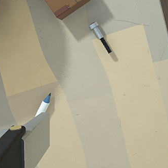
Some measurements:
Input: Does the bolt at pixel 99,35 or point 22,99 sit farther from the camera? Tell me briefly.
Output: Farther: point 22,99
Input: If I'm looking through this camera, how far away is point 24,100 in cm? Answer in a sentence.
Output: It's roughly 24.2 cm from the lens.
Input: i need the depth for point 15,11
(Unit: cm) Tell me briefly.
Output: 22.1 cm or so.
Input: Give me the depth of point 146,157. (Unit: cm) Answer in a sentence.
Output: Point 146,157 sits about 23.6 cm away.
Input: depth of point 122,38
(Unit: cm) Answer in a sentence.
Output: That's 20.9 cm.
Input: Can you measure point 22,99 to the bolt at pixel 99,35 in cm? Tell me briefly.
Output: Around 12.0 cm, point to point.
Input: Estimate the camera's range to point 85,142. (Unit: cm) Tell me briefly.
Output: About 24.3 cm from the camera.
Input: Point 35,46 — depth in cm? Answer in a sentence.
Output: It's about 22.6 cm away.
